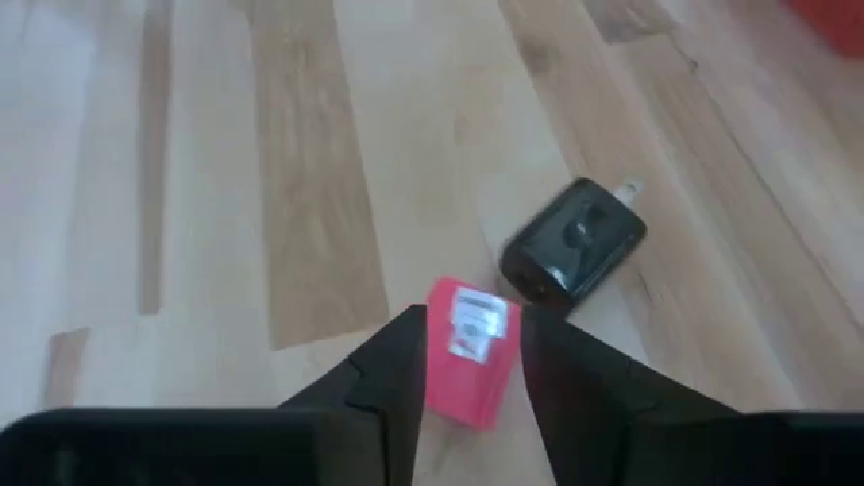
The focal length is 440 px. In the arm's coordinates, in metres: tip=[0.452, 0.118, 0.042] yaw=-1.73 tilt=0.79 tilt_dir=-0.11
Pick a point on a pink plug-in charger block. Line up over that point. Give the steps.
Pink plug-in charger block: pixel (466, 380)
Going straight down, the gripper lands at: (474, 336)
Offset right in the picture ≈ -0.002 m
Offset up in the picture ≈ -0.011 m
Picture right, in the arm's axes = (cos(yaw), sin(yaw)) = (cos(-1.73), sin(-1.73)) = (-0.159, -0.987)
Picture up, in the arm's axes = (-sin(yaw), cos(yaw)) = (0.987, -0.159)
Move = offset right × picture right + offset up × picture up = -0.002 × (-0.159, -0.987) + (-0.011) × (0.987, -0.159) = (-0.011, 0.004) m
Goal = tip + move = (0.452, 0.118) + (-0.011, 0.004) = (0.441, 0.122) m
Length of the move = √((-0.011)² + 0.004²) = 0.012 m
Lined up already (within 0.02 m)? 0.012 < 0.02, so yes
